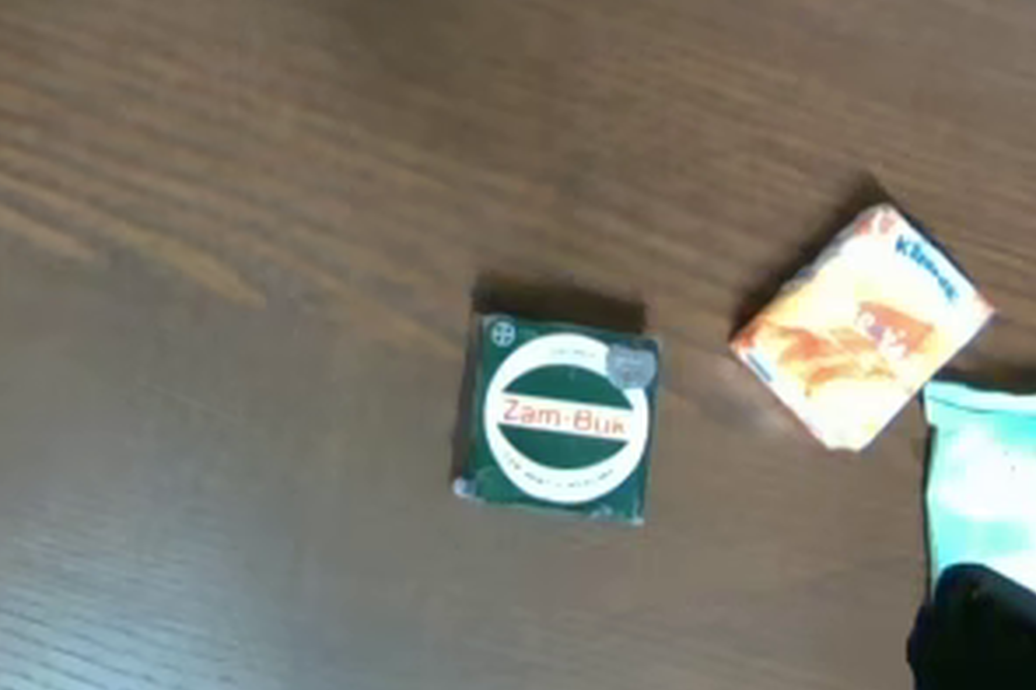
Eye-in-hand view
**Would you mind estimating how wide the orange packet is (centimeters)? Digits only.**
7.5

